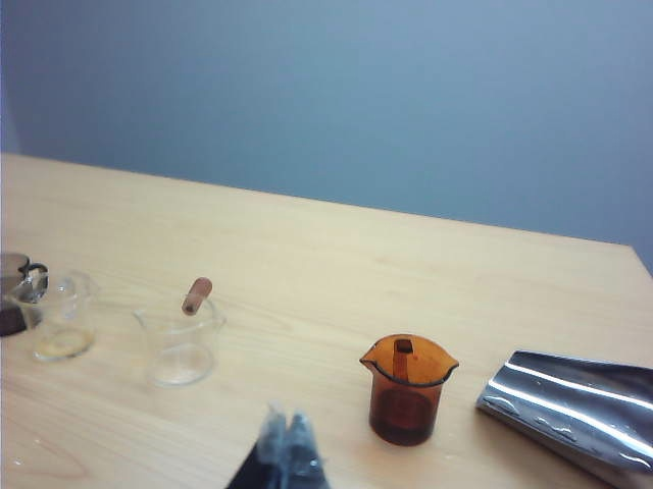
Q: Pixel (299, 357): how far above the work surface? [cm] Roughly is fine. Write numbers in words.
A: zero centimetres
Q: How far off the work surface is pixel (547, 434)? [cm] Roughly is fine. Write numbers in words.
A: two centimetres
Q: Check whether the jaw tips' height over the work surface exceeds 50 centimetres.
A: no
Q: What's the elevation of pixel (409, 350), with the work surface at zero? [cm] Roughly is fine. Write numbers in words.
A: five centimetres
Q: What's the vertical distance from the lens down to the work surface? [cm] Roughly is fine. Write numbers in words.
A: twenty-seven centimetres
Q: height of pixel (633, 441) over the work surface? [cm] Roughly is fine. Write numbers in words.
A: two centimetres
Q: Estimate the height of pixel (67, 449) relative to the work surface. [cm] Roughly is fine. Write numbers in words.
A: zero centimetres
